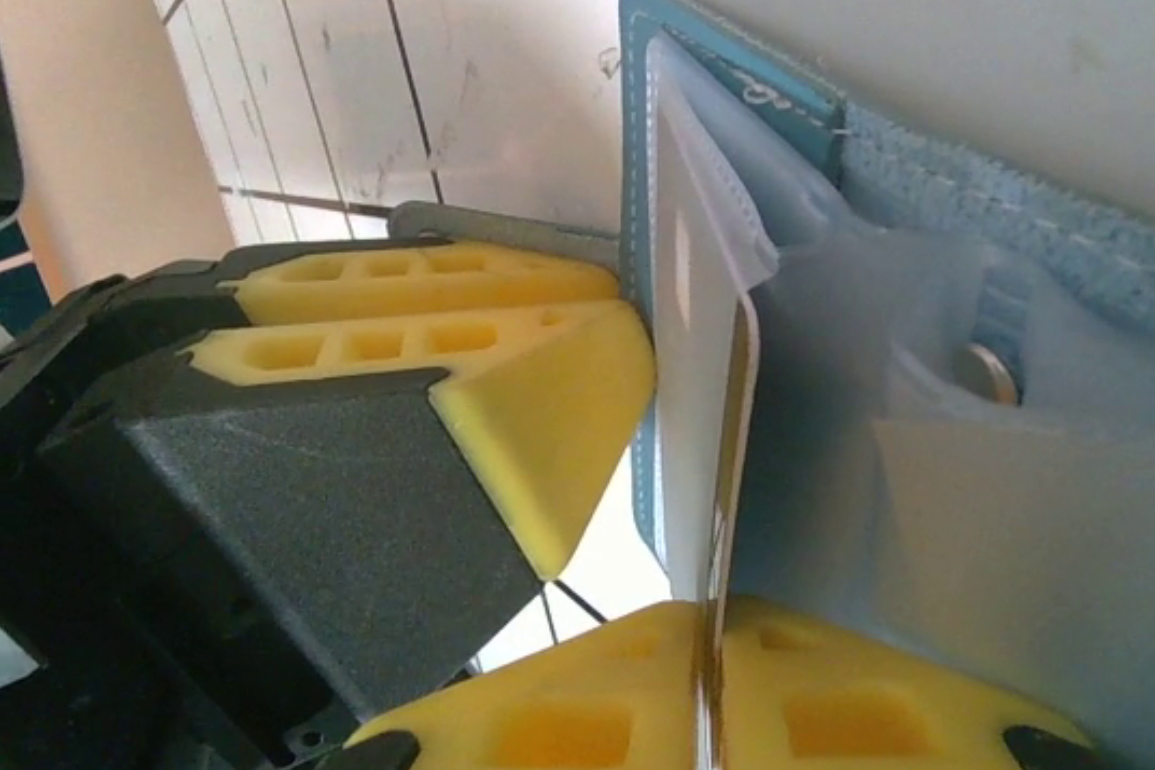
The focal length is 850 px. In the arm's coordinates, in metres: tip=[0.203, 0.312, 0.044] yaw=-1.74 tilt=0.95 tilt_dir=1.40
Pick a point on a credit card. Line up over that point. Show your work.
Credit card: pixel (733, 408)
Spot straight below the gripper: (802, 587)
Offset right in the picture ≈ -0.005 m
Offset up in the picture ≈ 0.025 m
Picture right, in the arm's axes = (cos(yaw), sin(yaw)) = (cos(-1.74), sin(-1.74)) = (-0.168, -0.986)
Picture up, in the arm's axes = (-sin(yaw), cos(yaw)) = (0.986, -0.168)
Move = offset right × picture right + offset up × picture up = -0.005 × (-0.168, -0.986) + 0.025 × (0.986, -0.168) = (0.025, 0.001) m
New position = tip + move = (0.203, 0.312) + (0.025, 0.001) = (0.228, 0.313) m
Distance to move = √(0.025² + 0.001²) = 0.025 m
Lined up before the move (within 0.02 m)? 0.025 ≥ 0.02, so no
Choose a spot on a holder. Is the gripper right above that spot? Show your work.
Holder: pixel (1119, 298)
Spot straight below the gripper: (802, 587)
Offset right in the picture ≈ 0.024 m
Offset up in the picture ≈ 0.044 m
Picture right, in the arm's axes = (cos(yaw), sin(yaw)) = (cos(-1.74), sin(-1.74)) = (-0.168, -0.986)
Picture up, in the arm's axes = (-sin(yaw), cos(yaw)) = (0.986, -0.168)
Move = offset right × picture right + offset up × picture up = 0.024 × (-0.168, -0.986) + 0.044 × (0.986, -0.168) = (0.039, -0.031) m
New position = tip + move = (0.203, 0.312) + (0.039, -0.031) = (0.242, 0.281) m
Distance to move = √(0.039² + (-0.031)²) = 0.050 m
Lined up (within 0.02 m)? 0.050 ≥ 0.02, so no
